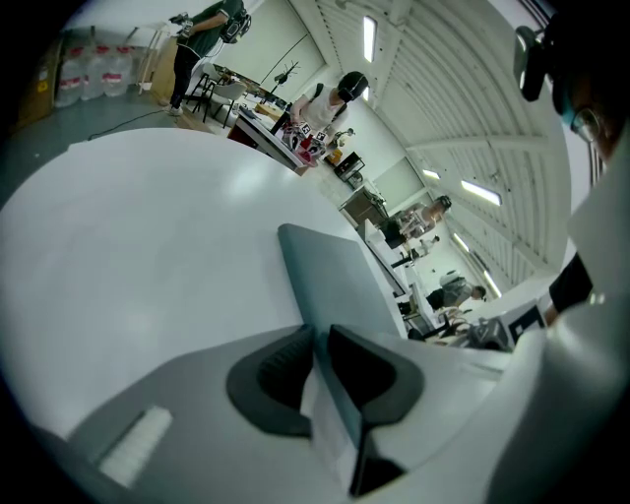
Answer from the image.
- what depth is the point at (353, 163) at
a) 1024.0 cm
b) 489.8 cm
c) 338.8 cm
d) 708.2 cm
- b
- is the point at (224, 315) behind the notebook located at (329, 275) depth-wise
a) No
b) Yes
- a
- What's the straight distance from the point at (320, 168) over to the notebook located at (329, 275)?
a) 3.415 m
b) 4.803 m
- b
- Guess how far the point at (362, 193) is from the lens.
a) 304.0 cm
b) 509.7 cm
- a
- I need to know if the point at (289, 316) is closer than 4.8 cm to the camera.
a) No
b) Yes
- a
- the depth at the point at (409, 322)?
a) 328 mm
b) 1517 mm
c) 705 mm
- b
